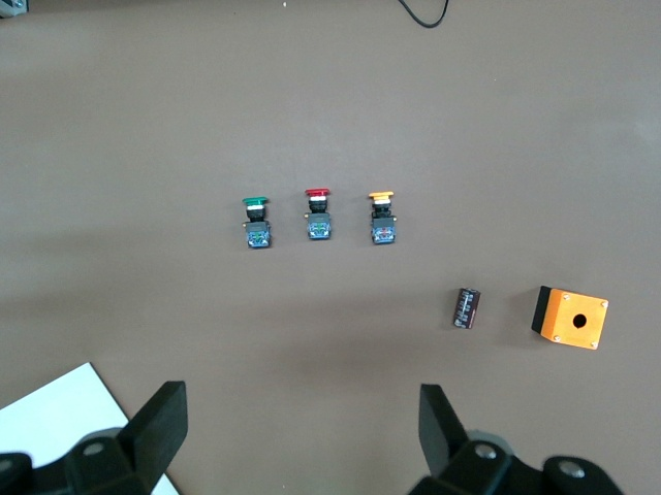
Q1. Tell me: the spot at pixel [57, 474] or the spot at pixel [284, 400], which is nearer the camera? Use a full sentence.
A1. Of the two, the spot at pixel [57, 474] and the spot at pixel [284, 400], the one nearest the camera is the spot at pixel [57, 474].

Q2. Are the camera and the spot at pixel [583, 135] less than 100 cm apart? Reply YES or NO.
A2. YES

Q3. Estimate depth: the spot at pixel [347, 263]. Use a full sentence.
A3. The z-distance from the camera to the spot at pixel [347, 263] is 65.4 cm.

